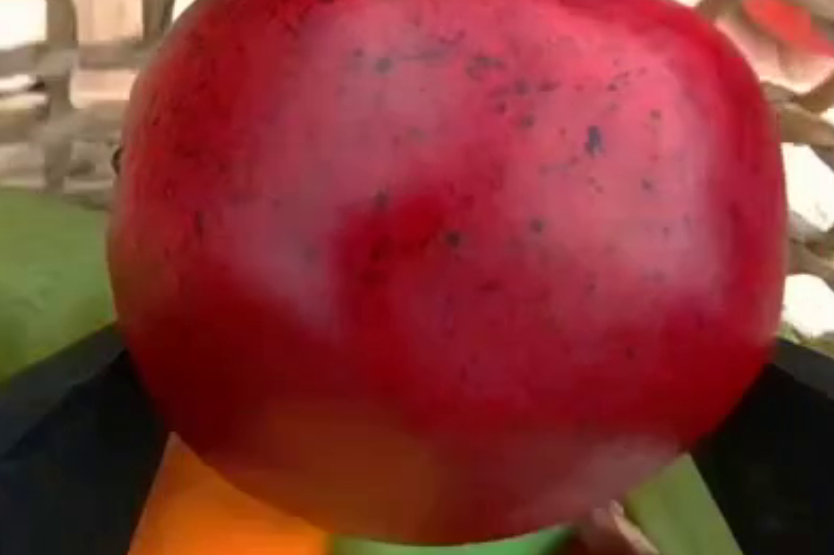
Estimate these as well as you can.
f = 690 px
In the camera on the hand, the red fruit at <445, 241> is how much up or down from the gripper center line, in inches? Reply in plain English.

Just 1.2 inches up.

